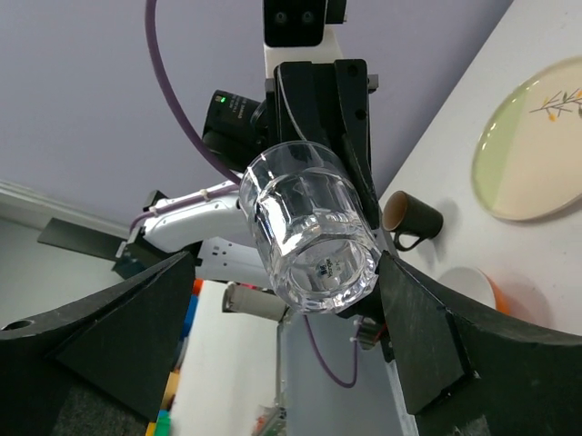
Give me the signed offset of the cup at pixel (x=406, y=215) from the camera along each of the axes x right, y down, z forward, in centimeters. 16.6, -0.1, 54.5
